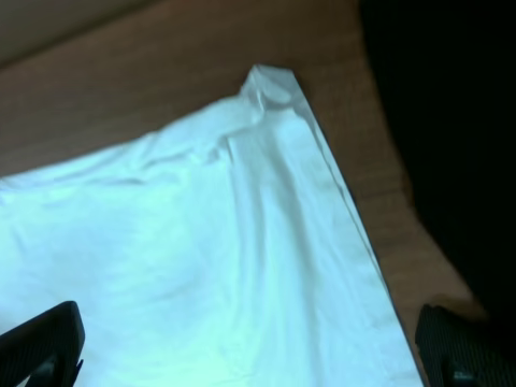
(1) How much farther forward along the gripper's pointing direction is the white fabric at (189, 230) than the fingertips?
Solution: 21.6 cm
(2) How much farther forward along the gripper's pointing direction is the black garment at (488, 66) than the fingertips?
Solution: 22.0 cm
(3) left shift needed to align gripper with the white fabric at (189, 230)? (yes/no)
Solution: Yes
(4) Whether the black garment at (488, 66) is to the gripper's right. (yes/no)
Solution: Yes
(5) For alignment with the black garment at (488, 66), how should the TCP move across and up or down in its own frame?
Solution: Right: 18.2 cm, then up: 4.9 cm
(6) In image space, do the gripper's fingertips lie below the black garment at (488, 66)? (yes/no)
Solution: Yes
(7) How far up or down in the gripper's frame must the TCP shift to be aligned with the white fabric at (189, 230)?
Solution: Down: 10.0 cm
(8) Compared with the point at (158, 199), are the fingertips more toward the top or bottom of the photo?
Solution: Bottom
